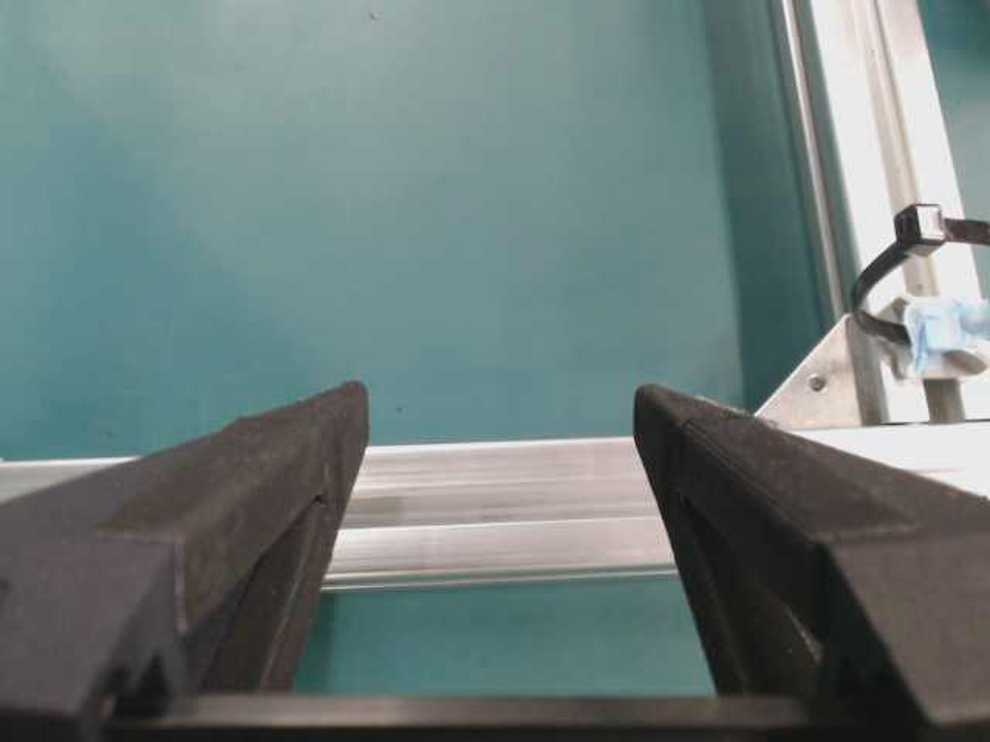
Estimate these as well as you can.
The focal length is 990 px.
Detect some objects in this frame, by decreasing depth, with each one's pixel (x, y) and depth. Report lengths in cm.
- silver aluminum rail: [871, 136]; 26.1 cm
- blue tape piece: [936, 326]; 22.9 cm
- silver aluminum rail: [570, 509]; 22.6 cm
- black cable tie: [921, 229]; 17.0 cm

